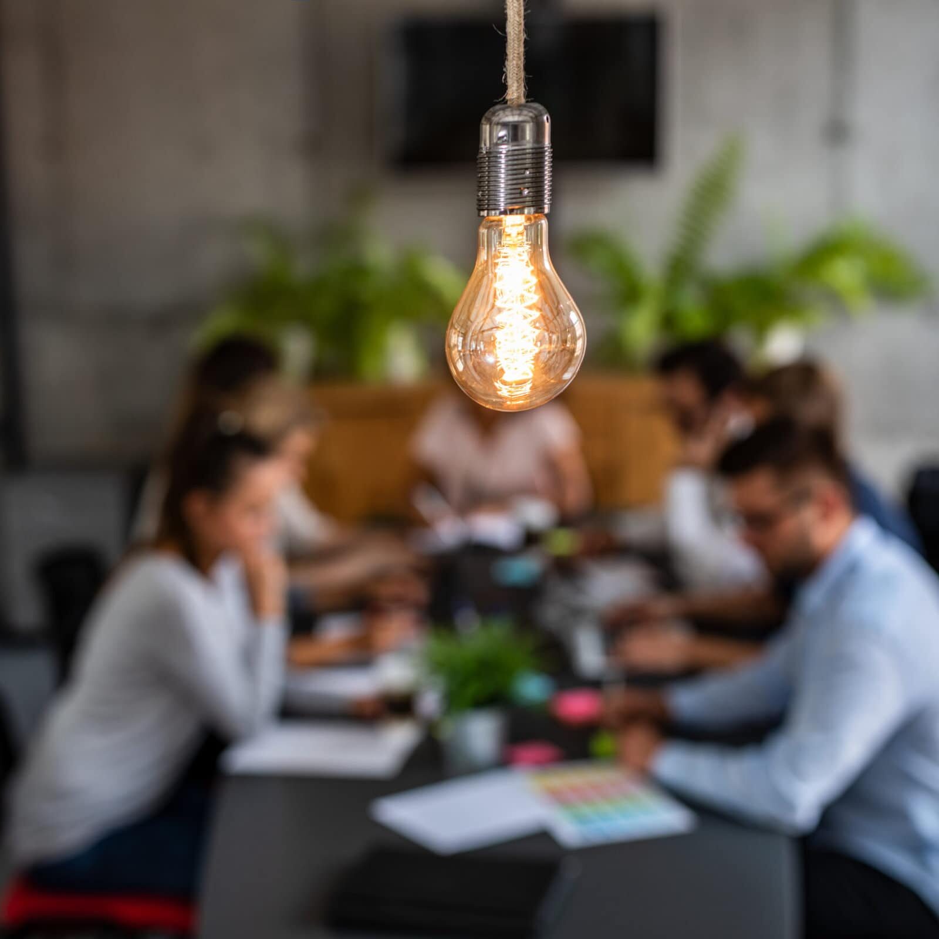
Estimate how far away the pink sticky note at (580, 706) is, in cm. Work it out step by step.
Endpoints: (550, 706), (603, 706)
Real size ≈ 11.8 cm
Apparent size = 603 - 550 = 53 px
Focal length ≈ 1200 px
Depth = focal length · real size / apparent size = 1200 · 11.8 / 53 = 267.2 cm
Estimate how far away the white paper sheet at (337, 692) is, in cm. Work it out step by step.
Endpoints: (283, 692), (380, 688)
Real size ≈ 22.7 cm
Apparent size = √((380 - 283)² + (692 - 688)²) = 97 px
Depth = focal length · real size / apparent size = 1200 · 22.7 / 97 = 280.8 cm
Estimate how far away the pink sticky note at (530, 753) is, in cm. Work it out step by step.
Endpoints: (505, 756), (561, 752)
Real size ≈ 11.4 cm
Apparent size = √((561 - 505)² + (756 - 752)²) = 56 px
Depth = focal length · real size / apparent size = 1200 · 11.4 / 56 = 244.3 cm
